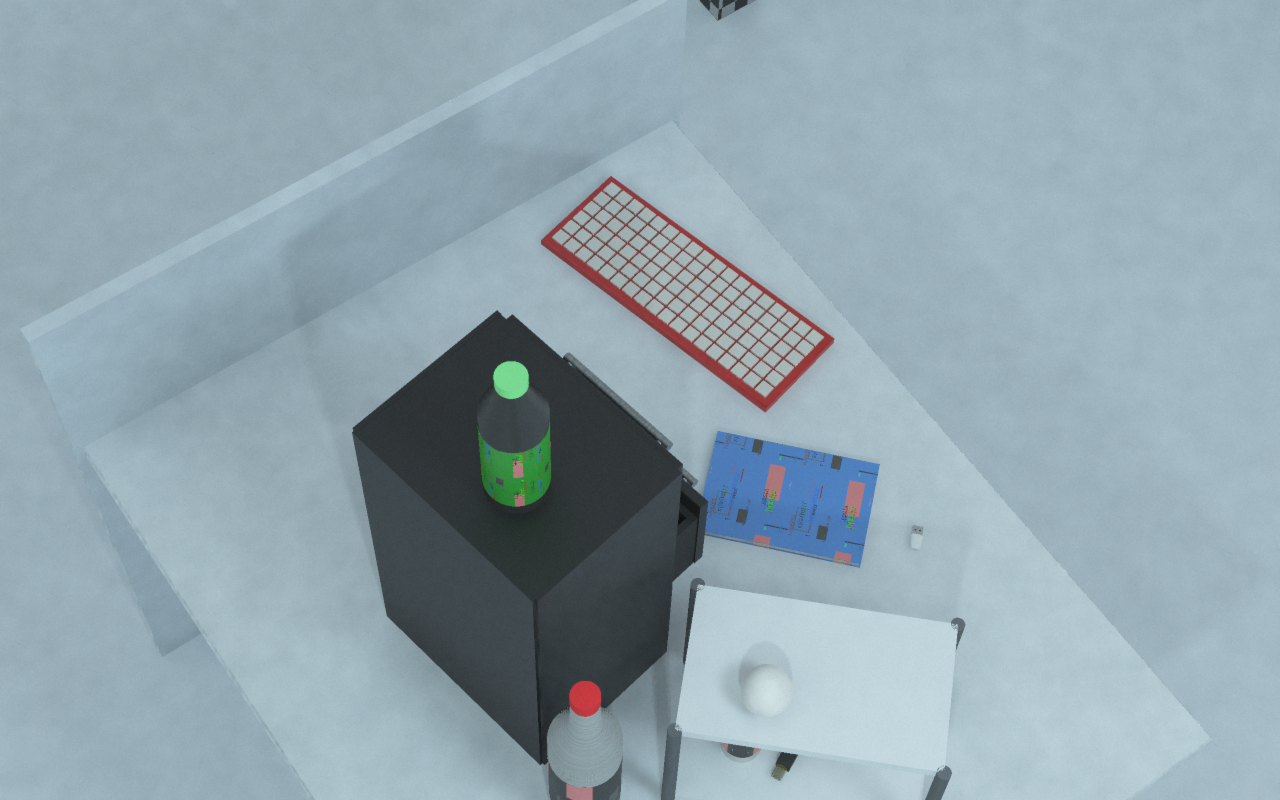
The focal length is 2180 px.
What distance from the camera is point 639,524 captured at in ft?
6.752

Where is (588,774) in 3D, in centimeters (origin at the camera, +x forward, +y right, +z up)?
(215.3, -5.1, -37.0)

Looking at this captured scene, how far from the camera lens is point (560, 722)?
2149 millimetres

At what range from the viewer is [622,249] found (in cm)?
266.7

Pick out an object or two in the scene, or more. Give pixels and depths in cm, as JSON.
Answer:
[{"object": "plug", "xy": [916, 538], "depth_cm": 248.8}]

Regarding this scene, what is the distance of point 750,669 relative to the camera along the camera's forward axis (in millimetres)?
2159

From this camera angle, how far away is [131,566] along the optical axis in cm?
281.0

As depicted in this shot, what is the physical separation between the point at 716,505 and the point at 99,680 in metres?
1.032

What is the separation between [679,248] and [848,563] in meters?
0.458

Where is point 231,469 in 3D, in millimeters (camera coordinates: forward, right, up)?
(2523, -473, -81)

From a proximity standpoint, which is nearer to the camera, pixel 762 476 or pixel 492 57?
pixel 762 476

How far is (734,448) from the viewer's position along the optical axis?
2.540 m

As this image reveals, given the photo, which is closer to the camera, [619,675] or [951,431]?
[619,675]

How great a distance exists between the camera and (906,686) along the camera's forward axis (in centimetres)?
219.2

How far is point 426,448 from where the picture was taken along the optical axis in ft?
6.757

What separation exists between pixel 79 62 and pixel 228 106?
26.6cm

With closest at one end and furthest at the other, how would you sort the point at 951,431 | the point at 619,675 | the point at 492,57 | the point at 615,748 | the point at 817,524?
the point at 615,748 → the point at 619,675 → the point at 817,524 → the point at 951,431 → the point at 492,57

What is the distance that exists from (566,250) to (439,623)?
0.580 meters
